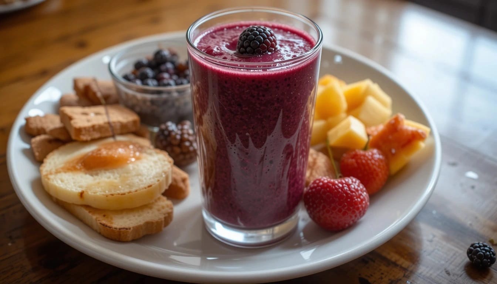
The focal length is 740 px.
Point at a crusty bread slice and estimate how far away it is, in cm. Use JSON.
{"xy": [106, 180], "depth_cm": 46.6}
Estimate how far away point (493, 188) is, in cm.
49.7
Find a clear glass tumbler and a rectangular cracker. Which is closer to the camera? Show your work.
Clear glass tumbler: pixel (254, 122), depth ≈ 40.6 cm
Rectangular cracker: pixel (98, 121), depth ≈ 51.9 cm
Comparison: 40.6 < 51.9
Closer to the camera: clear glass tumbler
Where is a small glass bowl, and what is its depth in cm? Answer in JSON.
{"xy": [149, 96], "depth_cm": 56.0}
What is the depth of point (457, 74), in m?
0.626
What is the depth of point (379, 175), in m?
0.483
